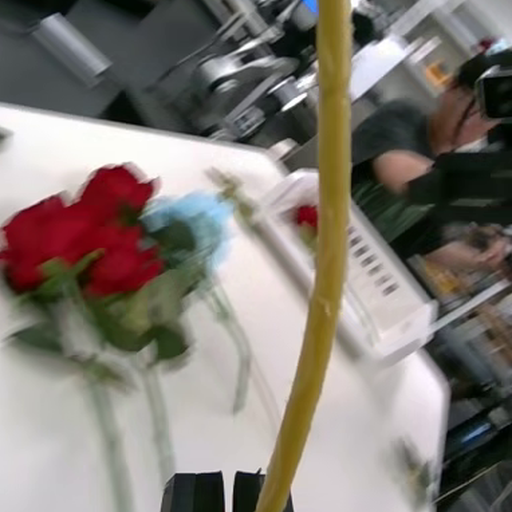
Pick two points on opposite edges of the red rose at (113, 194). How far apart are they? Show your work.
True size ≈ 6.3 cm
Edge pixels: (89, 179), (141, 211)
Apparent size = √((141 - 89)² + (211 - 179)²) = 61 px
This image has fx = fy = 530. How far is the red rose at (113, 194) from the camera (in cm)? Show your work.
Distance from the camera = focal length × true size / apparent size = 530 × 6.3 / 61 = 54.7 cm
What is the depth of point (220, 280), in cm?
72.3
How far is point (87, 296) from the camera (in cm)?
44.5
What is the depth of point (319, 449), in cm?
63.4
